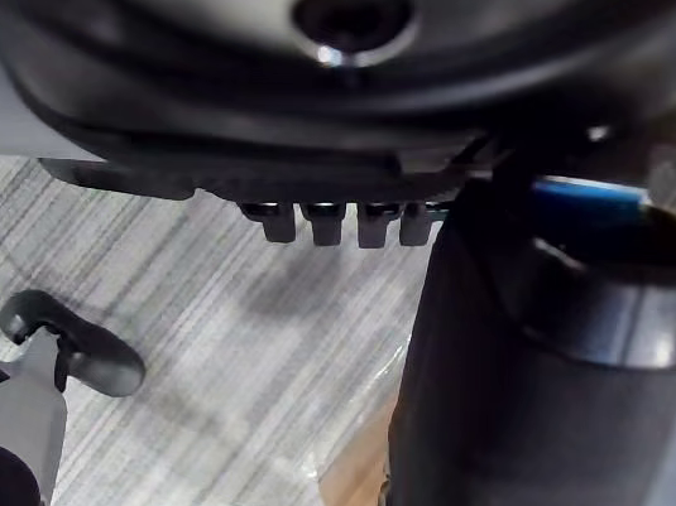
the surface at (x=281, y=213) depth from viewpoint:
14 centimeters
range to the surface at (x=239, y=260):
57 centimeters
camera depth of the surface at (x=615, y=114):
4 centimeters
